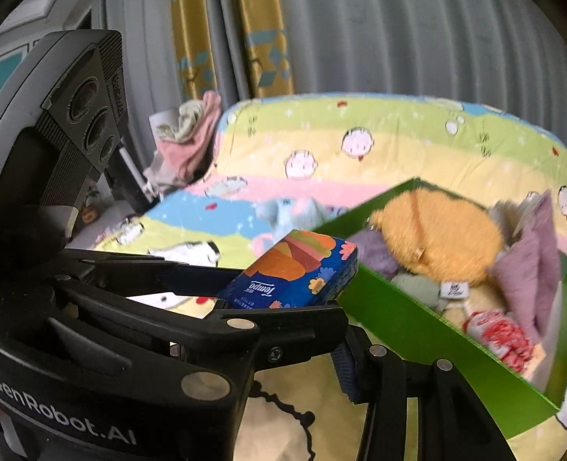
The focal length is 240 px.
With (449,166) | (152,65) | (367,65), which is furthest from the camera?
(152,65)

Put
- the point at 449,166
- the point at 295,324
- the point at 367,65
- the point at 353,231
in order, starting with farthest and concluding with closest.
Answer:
1. the point at 367,65
2. the point at 449,166
3. the point at 353,231
4. the point at 295,324

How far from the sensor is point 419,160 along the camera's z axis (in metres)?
0.409

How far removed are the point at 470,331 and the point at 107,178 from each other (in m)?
2.667

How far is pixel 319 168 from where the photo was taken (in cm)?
49.6

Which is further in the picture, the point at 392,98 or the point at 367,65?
the point at 367,65

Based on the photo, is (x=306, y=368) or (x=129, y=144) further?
(x=129, y=144)

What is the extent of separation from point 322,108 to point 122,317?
550 millimetres

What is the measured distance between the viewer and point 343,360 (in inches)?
2.98

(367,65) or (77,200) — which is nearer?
(77,200)

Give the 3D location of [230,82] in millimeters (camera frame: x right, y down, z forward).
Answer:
(-223, -649, 865)

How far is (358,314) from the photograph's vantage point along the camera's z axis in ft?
0.629

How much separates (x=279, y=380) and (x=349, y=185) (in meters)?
0.383

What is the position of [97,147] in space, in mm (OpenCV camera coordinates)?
(-89, -42, 83)

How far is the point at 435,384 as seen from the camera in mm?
52

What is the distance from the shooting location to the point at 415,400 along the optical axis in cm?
11.6

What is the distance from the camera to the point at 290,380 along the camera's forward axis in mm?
159

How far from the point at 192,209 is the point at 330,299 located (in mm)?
411

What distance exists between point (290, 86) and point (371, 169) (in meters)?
0.639

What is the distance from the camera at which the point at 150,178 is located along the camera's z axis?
2.005 feet

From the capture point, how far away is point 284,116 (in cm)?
52.3

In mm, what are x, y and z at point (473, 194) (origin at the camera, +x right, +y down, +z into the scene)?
(379, -78, 354)

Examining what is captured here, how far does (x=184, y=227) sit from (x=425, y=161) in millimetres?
487
